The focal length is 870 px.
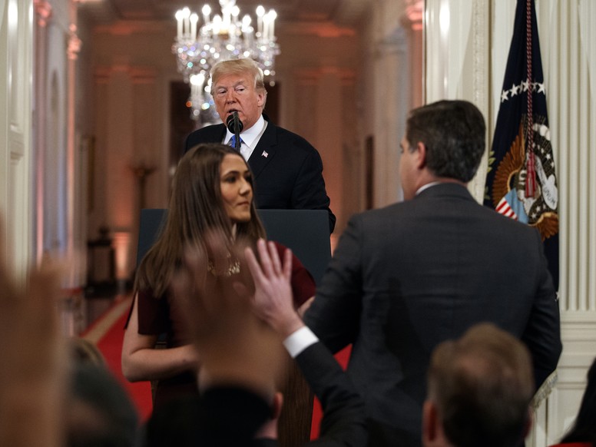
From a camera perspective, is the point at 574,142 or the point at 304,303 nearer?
the point at 304,303

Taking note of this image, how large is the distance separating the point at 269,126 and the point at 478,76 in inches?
61.1

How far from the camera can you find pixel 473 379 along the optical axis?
1.53 metres

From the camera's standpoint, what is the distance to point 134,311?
113 inches

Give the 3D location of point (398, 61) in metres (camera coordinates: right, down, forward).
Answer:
(1.51, -2.44, 13.11)

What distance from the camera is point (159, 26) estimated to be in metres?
17.5

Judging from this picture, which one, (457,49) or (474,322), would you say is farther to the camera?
(457,49)

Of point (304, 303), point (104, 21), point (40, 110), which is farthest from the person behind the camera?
point (104, 21)

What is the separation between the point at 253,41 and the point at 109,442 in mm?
10813

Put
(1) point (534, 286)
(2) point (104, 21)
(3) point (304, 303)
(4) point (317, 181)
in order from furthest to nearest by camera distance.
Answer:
(2) point (104, 21) → (4) point (317, 181) → (3) point (304, 303) → (1) point (534, 286)

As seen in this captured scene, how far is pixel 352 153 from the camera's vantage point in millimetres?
17347

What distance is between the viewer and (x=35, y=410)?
3.45ft

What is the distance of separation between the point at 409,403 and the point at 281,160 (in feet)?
7.19

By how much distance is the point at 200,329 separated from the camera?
55.4 inches

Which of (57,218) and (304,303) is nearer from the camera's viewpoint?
(304,303)

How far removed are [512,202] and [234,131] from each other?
1.77 meters

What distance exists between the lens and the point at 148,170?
56.7ft

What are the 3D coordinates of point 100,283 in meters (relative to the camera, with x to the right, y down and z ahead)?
(-3.72, 1.14, 16.52)

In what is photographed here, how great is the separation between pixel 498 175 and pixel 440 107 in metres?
2.60

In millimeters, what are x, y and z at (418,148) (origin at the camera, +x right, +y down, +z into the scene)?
(340, -212, 2461)

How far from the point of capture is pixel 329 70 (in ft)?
57.6

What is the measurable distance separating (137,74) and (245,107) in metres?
13.7

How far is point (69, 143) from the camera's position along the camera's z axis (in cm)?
1419
